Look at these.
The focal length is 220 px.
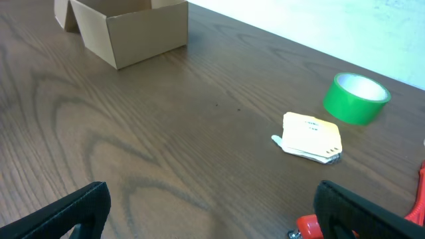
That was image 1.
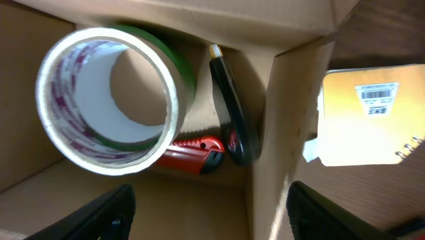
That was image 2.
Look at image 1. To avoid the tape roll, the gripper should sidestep left.
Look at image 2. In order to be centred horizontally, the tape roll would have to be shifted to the right.
